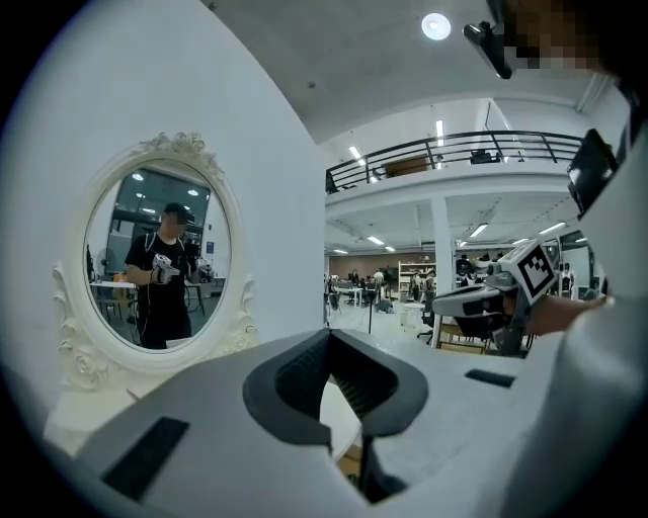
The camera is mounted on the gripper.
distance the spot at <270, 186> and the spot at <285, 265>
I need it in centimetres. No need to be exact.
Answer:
Straight line: 36 centimetres.
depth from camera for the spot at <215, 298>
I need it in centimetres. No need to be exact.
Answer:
I'd say 43 centimetres.
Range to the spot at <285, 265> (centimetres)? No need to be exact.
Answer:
It's about 69 centimetres away.
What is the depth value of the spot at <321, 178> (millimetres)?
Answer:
The camera is 995 millimetres from the spot at <321, 178>.
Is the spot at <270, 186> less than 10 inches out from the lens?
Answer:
No.
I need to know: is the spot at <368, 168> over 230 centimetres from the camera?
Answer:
Yes.
